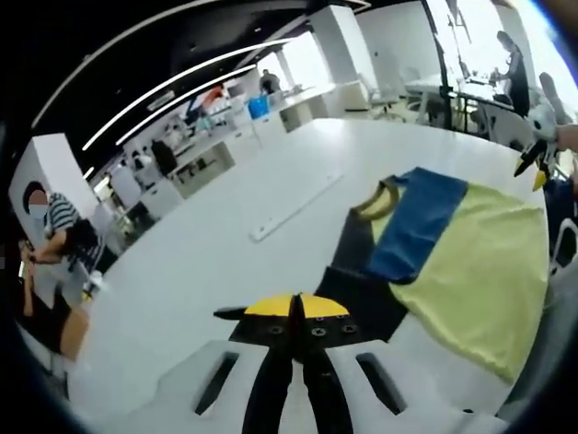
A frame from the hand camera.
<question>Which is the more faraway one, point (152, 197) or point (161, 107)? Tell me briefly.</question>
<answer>Point (161, 107) is farther.</answer>
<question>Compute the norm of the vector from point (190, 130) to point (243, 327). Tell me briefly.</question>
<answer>About 6.24 m, straight-line.</answer>
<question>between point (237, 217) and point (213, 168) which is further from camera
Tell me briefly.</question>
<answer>Point (213, 168), I'd say.</answer>
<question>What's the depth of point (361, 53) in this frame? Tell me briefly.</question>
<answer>I'd say 2.74 m.</answer>
